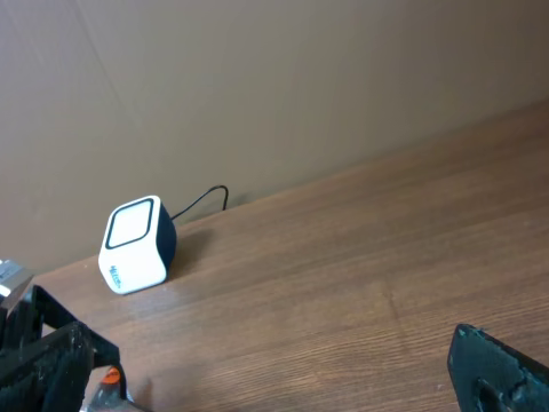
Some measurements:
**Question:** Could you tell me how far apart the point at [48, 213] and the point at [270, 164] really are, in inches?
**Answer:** 16.4 in.

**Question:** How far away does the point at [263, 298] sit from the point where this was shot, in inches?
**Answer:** 15.8 in.

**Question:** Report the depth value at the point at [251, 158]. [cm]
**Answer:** 62.6 cm.

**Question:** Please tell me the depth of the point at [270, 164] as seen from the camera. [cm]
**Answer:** 63.1 cm.

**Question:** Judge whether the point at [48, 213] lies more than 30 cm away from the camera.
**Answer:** Yes.

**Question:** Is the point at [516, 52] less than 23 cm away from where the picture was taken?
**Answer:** No.

